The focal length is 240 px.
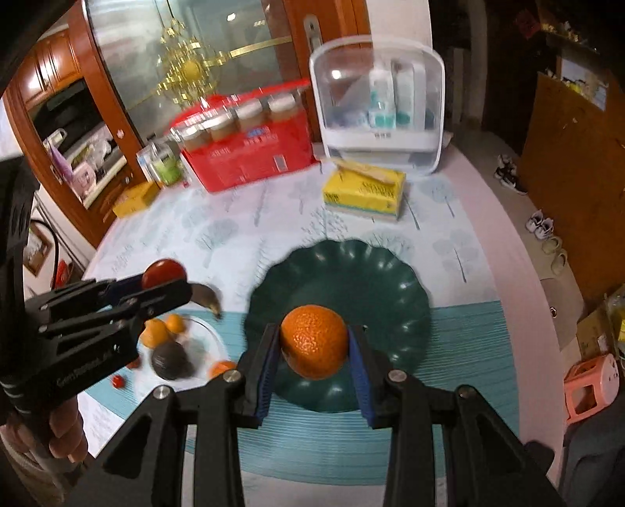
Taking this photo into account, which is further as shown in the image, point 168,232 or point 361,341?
point 168,232

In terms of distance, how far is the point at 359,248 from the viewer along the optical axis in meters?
0.340

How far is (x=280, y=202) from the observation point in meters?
0.473

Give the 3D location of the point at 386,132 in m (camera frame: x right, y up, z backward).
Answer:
(0.136, 0.253, -0.377)

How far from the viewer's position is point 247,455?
0.717 ft

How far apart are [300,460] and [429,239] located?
36.8 cm

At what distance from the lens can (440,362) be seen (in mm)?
248

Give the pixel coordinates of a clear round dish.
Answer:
(211, 335)

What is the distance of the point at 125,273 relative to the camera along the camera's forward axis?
451mm

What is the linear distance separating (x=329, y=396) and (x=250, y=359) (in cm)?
19.1

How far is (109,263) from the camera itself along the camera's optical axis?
0.495 meters

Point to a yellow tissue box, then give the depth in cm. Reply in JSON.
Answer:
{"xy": [363, 191], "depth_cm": 37.1}

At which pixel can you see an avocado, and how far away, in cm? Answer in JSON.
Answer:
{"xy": [172, 361], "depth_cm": 26.3}

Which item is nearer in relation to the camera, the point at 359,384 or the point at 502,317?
the point at 359,384

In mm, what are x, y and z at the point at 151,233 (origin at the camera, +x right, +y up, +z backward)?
(-425, 92, -517)

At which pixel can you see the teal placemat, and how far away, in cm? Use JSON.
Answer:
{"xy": [461, 339], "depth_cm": 25.7}

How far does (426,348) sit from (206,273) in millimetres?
368

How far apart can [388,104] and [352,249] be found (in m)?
0.309

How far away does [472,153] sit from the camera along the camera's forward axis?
5.570 feet

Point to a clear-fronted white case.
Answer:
[379, 101]

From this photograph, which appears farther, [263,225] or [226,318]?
[263,225]

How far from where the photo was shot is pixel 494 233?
33.7 centimetres
